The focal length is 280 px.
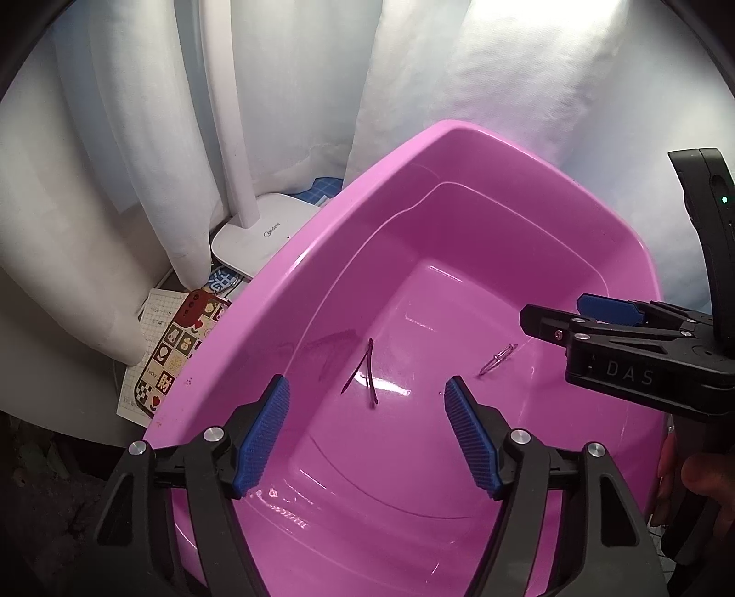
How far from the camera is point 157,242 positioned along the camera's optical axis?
0.28m

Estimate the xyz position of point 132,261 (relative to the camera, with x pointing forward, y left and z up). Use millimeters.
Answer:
(253, 290, 56)

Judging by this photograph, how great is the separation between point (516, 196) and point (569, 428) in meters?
0.23

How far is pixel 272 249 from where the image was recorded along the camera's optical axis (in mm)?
331

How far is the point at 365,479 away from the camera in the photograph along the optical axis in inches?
9.11

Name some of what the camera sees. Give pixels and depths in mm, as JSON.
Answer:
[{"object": "dark hairpin", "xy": [368, 358], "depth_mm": 287}]

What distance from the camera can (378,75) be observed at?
0.715ft

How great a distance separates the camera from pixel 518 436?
0.230ft

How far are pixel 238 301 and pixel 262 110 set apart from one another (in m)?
0.25

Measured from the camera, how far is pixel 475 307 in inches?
13.09

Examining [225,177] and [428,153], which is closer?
[428,153]

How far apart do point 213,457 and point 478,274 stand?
0.34 m

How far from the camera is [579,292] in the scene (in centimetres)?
25.7

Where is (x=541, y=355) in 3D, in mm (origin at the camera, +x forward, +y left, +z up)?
(302, -217, -61)

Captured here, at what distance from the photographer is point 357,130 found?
284 mm

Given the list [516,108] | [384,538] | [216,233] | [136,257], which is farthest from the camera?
[216,233]

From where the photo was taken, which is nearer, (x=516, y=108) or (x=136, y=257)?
(x=516, y=108)

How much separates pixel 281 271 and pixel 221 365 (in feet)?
0.15
